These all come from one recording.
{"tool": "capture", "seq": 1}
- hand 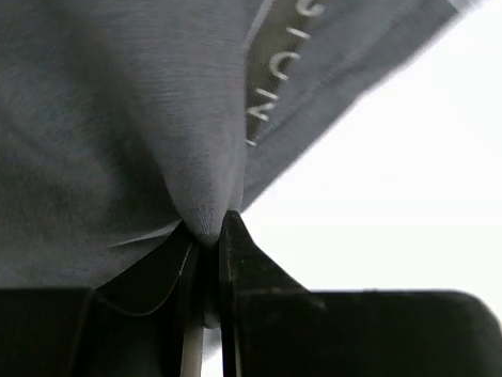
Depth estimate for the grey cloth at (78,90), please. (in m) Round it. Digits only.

0.14

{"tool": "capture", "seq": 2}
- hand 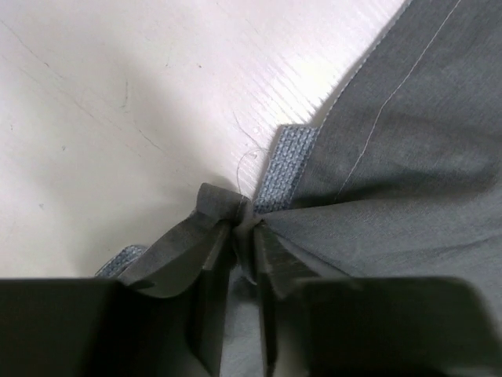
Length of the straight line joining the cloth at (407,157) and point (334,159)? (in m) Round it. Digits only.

0.04

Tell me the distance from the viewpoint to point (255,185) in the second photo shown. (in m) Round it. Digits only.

0.16

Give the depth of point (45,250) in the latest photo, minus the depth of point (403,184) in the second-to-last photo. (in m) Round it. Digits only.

-0.05

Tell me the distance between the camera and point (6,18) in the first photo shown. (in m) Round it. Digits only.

0.13

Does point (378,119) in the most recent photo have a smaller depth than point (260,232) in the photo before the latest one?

Yes.

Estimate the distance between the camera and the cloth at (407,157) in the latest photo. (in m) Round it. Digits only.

0.15

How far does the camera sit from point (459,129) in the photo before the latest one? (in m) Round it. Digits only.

0.22

